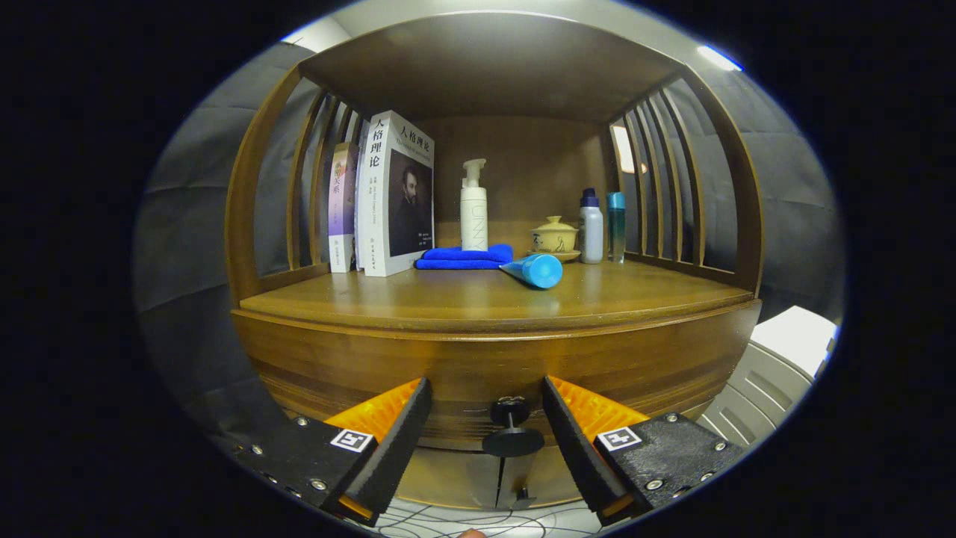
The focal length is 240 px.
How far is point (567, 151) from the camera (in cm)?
43.5
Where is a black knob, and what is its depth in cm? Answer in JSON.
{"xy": [516, 441], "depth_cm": 10.1}
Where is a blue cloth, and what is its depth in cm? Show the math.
Location: (439, 258)
Opposite edges: (421, 258), (512, 256)
Apparent span = sqrt((512 - 421)**2 + (258 - 256)**2) = 91 px
Real span ~ 13.2 cm
Depth = focal length * real span / apparent span = 240 * 13.2 / 91 = 34.8 cm
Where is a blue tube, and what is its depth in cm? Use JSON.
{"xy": [535, 270], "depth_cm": 21.2}
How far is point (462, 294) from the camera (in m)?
0.202
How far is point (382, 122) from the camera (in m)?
0.244
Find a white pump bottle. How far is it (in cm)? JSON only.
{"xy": [473, 193], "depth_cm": 36.1}
